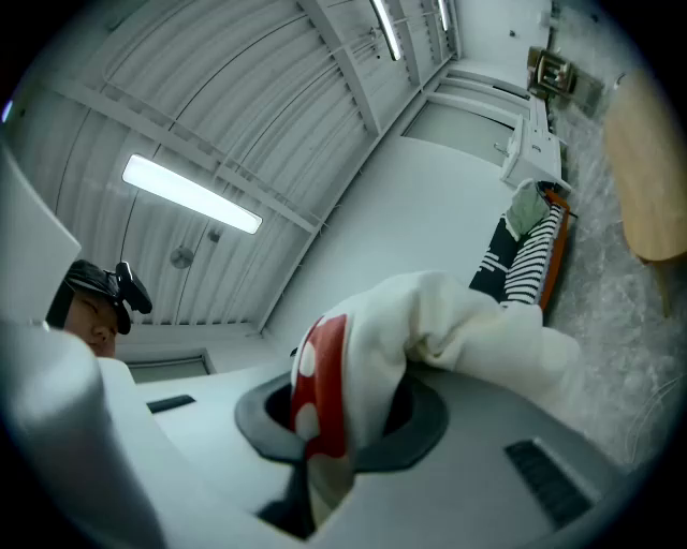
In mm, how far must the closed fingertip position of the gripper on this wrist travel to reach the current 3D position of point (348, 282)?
1196

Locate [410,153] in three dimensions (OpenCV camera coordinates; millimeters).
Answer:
(611, -1076, 1231)

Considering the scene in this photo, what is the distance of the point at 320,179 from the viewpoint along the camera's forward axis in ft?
5.276

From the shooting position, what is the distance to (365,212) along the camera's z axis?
52.74 inches

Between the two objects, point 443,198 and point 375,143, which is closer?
point 443,198

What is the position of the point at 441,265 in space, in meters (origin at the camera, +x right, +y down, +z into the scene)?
(0.674, -0.040, 1.017)

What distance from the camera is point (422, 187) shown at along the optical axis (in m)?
1.146

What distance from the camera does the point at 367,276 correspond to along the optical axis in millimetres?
1236

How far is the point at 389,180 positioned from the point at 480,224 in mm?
820

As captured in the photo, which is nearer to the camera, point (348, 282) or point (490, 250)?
point (490, 250)

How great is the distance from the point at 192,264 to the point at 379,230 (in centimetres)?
172.1

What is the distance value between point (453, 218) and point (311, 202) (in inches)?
53.82

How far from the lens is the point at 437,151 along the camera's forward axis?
111.7 centimetres

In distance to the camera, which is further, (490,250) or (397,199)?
(397,199)

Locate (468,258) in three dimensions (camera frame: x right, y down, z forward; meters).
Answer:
(0.846, -0.084, 0.940)

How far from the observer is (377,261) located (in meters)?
1.221

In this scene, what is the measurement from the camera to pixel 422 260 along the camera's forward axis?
107.8cm

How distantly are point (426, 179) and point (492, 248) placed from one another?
73.2 cm

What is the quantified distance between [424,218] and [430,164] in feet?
1.734

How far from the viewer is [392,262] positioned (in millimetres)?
1169

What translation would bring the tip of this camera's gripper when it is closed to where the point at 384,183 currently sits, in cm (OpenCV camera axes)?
(36.7, -82.1, 119.3)

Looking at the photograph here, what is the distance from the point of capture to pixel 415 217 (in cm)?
113.9

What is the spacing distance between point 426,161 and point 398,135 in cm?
48.8
